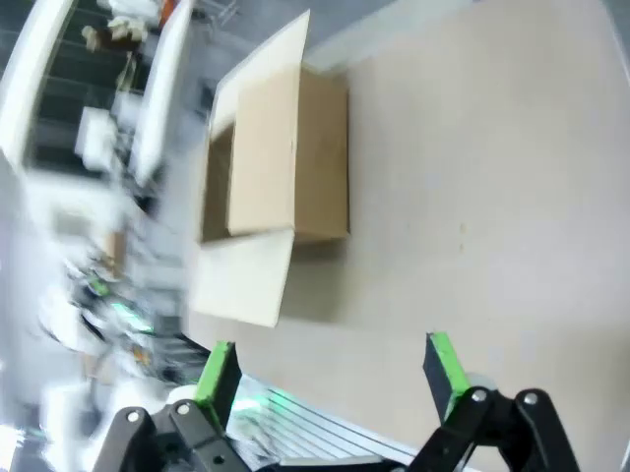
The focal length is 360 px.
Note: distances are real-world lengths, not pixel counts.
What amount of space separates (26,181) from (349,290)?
18.503ft

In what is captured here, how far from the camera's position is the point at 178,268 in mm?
3351

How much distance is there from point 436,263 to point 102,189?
548.2 centimetres

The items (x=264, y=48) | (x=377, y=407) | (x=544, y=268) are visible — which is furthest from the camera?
(x=264, y=48)

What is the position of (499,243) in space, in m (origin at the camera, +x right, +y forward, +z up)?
(0.194, 0.341, 0.001)

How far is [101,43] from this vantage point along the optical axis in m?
4.081

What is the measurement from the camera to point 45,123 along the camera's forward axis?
4.041 metres

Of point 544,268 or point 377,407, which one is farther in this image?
point 377,407

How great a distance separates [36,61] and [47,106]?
0.771 m

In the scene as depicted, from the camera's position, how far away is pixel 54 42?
376.1 cm

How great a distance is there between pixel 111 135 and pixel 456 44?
4.912 m

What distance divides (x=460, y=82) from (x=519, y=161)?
132 mm

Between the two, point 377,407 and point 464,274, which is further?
point 377,407

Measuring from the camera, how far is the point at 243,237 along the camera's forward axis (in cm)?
57.0

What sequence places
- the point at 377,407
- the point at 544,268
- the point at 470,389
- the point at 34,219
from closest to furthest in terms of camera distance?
1. the point at 470,389
2. the point at 544,268
3. the point at 377,407
4. the point at 34,219

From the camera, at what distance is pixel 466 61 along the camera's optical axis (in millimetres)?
376

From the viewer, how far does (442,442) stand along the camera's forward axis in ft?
0.252

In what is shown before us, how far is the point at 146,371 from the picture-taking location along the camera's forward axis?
215.8 cm

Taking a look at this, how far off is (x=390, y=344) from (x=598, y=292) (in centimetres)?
27.0

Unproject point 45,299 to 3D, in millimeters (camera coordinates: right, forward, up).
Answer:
(-3927, 4090, -797)

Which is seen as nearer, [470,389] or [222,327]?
[470,389]

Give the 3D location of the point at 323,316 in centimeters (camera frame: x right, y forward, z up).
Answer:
(1.3, 56.1, -11.4)

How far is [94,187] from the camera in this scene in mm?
4592
